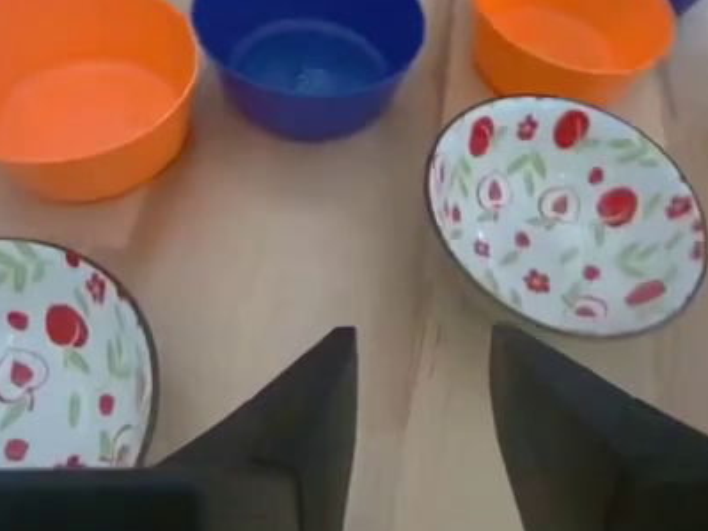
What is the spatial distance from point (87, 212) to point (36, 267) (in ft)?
0.238

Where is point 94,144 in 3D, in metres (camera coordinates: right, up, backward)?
(-0.128, 0.060, -0.290)

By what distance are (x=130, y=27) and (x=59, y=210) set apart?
10.2 cm

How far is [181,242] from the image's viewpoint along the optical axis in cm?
27.0

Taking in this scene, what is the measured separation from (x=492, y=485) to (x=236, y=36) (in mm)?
265

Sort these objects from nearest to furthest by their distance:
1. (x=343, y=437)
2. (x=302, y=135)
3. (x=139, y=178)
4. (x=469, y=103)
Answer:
(x=343, y=437) < (x=139, y=178) < (x=302, y=135) < (x=469, y=103)

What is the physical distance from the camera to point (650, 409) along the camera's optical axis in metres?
0.072

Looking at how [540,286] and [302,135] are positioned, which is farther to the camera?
[302,135]

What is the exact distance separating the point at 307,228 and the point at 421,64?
0.135 meters

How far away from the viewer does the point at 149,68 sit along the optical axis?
309 mm

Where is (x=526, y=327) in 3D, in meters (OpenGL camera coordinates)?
(0.078, -0.028, -0.261)

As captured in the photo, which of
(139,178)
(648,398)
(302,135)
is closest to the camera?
(648,398)

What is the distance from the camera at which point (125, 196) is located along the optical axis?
10.98 inches

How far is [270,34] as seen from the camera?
33.9 cm

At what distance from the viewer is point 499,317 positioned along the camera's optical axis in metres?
0.264

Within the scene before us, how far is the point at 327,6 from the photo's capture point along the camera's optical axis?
33.8 cm

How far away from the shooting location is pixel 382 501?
222mm

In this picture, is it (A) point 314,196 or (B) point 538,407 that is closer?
(B) point 538,407

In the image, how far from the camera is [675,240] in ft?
0.796

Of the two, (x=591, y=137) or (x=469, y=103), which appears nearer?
(x=591, y=137)

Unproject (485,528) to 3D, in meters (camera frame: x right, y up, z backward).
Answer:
(0.050, -0.100, -0.220)

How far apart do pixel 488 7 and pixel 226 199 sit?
0.652ft

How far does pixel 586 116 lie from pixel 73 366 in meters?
0.242
